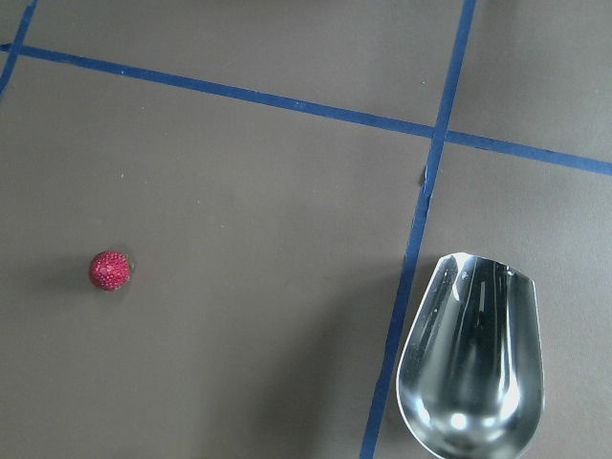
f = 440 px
For this image, is the metal scoop at (471, 359) less than 16 cm away from the camera? Answer yes or no.
No

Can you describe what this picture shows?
A shiny metal scoop and a small red berry-like object lie on a grey surface marked with blue lines.

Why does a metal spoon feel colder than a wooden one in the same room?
Metal conducts heat away from your hand faster than wood does.

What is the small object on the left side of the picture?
It looks like a small red berry, such as a raspberry.

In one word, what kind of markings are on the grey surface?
Lines

Where along the depth axis is point (547, 381), counting from the camera (cm)?
33.2 cm

